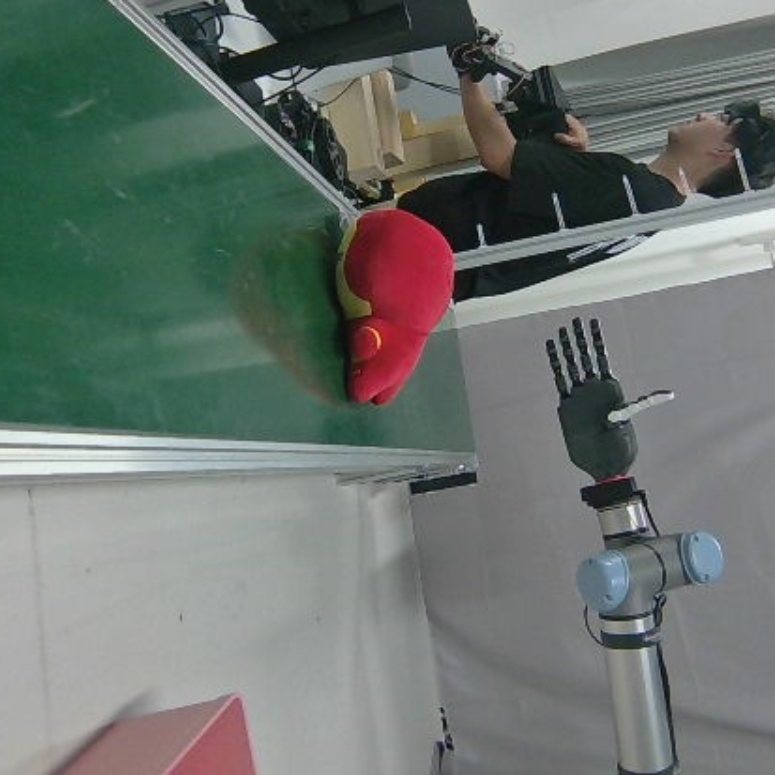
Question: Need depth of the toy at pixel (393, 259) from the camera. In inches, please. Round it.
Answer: Estimated at 33 in.

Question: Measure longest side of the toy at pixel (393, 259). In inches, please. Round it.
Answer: close to 7 in

